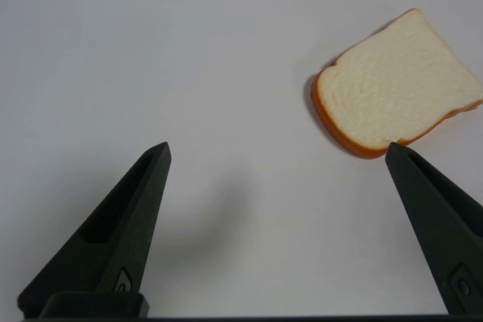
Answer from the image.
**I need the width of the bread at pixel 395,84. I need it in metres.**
Something like 0.136 m.

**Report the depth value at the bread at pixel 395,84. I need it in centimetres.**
Looks like 26.0 cm.

